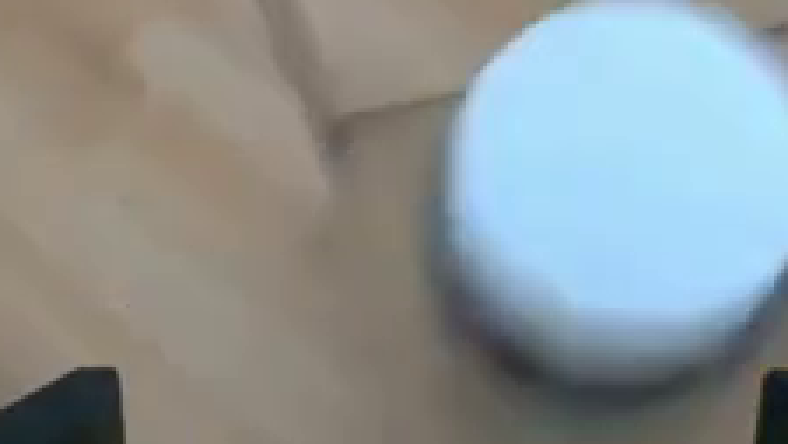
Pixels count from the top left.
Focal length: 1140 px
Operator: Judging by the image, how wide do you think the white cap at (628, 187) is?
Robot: Looks like 5.0 centimeters.
